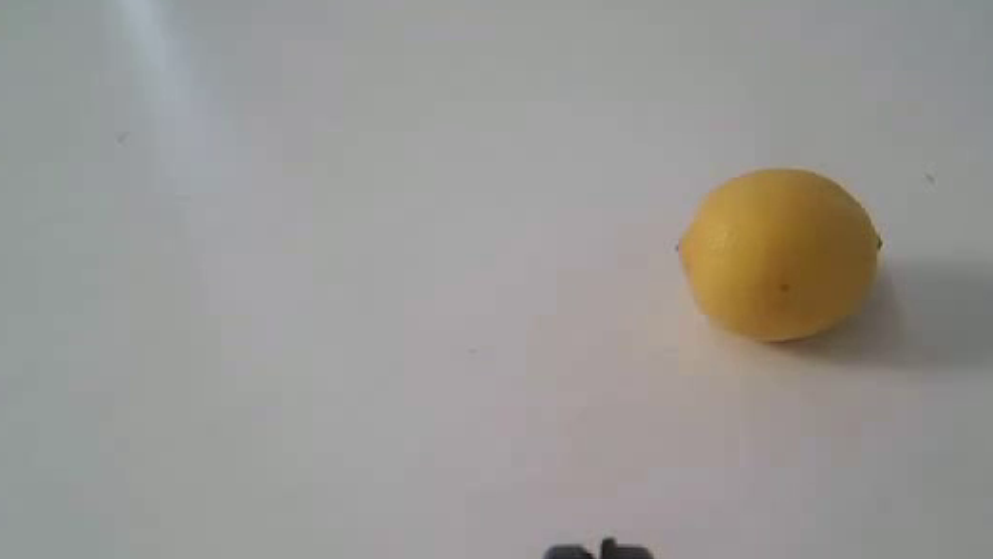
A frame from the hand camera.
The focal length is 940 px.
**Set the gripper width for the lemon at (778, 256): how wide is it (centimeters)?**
6.0cm.

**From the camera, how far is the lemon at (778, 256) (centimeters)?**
28.1cm.

